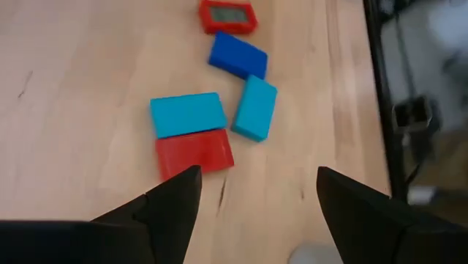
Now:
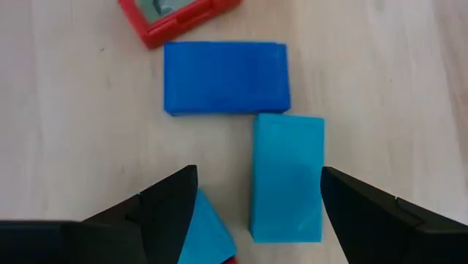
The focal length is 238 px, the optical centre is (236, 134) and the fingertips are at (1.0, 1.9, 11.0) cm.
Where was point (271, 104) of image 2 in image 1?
[256, 73]
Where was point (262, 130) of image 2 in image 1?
[250, 82]
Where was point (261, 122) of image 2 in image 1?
[250, 78]
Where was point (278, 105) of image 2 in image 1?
[259, 75]
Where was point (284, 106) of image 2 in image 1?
[262, 76]
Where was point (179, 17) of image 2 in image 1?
[226, 25]
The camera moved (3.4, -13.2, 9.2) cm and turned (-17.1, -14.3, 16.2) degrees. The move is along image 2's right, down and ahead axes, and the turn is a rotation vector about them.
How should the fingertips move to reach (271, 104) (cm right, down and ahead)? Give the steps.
Match in image 1: (256, 73)
Lens distortion: small
Without the rotation = (256, 73) rotated by (17.1, 14.3, -16.2) degrees = (292, -30)
Shift in y = -30 − 104 = -134 px
Pixels from centre = -30 − 134 = -164 px
Depth = (focal length × move down − pixels from centre × move ahead) ÷ shift = (238 × (-13.2) − (-164) × 9.2) ÷ (-134) = (-3141.6 − (-1508.8)) ÷ (-134) = -1632.8 ÷ (-134) = 12.2 cm
Right of the camera = (x − centre x) × depth ÷ focal length = (271 − 236) × 12.2 ÷ 238 = 1.8 cm
Down from the camera = (y − centre y) × depth ÷ focal length = (104 − 134) × 12.2 ÷ 238 = -1.5 cm
Offset = (right, down, depth) − fingertips = (1.8, -1.5, 12.2) − (1.0, 1.9, 11.0) = (0.8, -3.4, 1.2) cm
Between the fingers? no
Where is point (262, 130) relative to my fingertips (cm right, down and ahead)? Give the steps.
Match in image 1: (250, 82)
Lens distortion: small
Without the rotation = (250, 82) rotated by (17.1, 14.3, -16.2) degrees = (288, -15)
Shift in y = -15 − 130 = -145 px
Pixels from centre = -15 − 134 = -149 px
Depth = (focal length × move down − pixels from centre × move ahead) ÷ shift = (238 × (-13.2) − (-149) × 9.2) ÷ (-145) = (-3141.6 − (-1370.8)) ÷ (-145) = -1770.8 ÷ (-145) = 12.2 cm
Right of the camera = (x − centre x) × depth ÷ focal length = (262 − 236) × 12.2 ÷ 238 = 1.3 cm
Down from the camera = (y − centre y) × depth ÷ focal length = (130 − 134) × 12.2 ÷ 238 = -0.2 cm
Offset = (right, down, depth) − fingertips = (1.3, -0.2, 12.2) − (1.0, 1.9, 11.0) = (0.3, -2.1, 1.2) cm
Between the fingers? no
